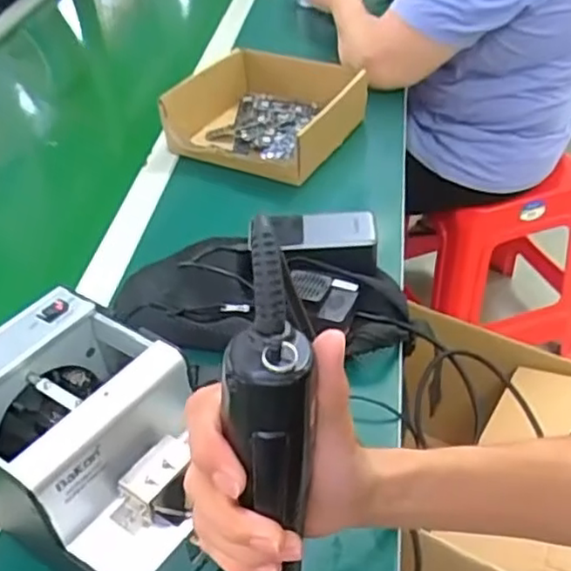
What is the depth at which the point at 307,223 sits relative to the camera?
27.63 inches

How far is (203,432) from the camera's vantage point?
0.893ft

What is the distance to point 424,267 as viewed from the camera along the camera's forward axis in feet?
6.522

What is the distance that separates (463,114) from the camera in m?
1.190

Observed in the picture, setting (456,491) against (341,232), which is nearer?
(456,491)

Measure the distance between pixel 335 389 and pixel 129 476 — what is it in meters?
0.197

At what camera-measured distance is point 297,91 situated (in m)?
1.094

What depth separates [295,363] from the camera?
25.1cm

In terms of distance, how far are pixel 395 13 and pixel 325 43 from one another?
0.429 meters

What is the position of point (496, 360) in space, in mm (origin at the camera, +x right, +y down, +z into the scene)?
(379, 135, 1177)

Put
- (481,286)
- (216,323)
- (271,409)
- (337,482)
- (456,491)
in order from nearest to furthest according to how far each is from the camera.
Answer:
(271,409), (337,482), (456,491), (216,323), (481,286)

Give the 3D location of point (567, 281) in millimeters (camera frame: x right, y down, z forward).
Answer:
(638, -10, 1483)

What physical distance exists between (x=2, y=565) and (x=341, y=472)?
297 mm

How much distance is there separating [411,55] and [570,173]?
1.536ft

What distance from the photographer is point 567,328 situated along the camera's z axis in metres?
1.540

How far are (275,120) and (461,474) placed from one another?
72.5 cm

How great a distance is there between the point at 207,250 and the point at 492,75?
2.119 feet

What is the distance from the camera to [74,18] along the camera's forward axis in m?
2.043

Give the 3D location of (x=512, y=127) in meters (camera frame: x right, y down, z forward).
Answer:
(0.398, -0.275, 1.178)

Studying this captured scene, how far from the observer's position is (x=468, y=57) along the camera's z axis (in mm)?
1079

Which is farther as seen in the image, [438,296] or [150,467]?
[438,296]

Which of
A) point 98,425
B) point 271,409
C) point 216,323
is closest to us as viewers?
point 271,409

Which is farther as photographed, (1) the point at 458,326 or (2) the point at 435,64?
(1) the point at 458,326
